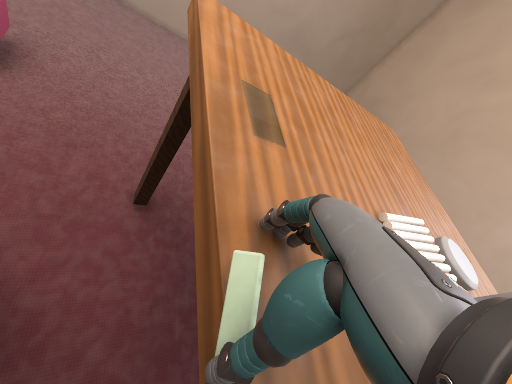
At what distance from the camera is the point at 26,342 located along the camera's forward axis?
0.590 metres

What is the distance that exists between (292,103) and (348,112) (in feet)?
0.972

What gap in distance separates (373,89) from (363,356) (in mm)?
2739

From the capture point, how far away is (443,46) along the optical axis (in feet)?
6.101

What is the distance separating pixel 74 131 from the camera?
0.936 meters

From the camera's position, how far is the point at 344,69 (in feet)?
7.524

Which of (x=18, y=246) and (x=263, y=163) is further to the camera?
(x=18, y=246)

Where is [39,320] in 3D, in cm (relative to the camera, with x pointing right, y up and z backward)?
(-59.5, -35.3, -62.2)

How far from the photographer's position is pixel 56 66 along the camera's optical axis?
1.036m

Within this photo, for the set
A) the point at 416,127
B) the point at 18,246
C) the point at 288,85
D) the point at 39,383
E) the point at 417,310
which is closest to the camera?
the point at 417,310

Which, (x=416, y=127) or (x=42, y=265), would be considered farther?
(x=416, y=127)

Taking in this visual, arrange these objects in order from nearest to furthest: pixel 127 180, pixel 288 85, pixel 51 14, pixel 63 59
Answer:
1. pixel 288 85
2. pixel 127 180
3. pixel 63 59
4. pixel 51 14

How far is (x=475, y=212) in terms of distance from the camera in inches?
60.21

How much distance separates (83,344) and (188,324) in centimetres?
30.9

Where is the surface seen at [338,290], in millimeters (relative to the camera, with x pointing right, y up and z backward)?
(31, -37, -86)

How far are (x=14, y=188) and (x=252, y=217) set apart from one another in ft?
3.043

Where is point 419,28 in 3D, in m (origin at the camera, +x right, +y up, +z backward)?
(1.471, 1.471, -2.039)

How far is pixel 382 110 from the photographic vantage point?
2183 mm

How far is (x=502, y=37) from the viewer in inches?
62.05

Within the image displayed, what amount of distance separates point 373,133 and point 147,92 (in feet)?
3.956

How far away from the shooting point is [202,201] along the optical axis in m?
0.232

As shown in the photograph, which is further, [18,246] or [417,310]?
[18,246]

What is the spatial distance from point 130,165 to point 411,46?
254.9cm
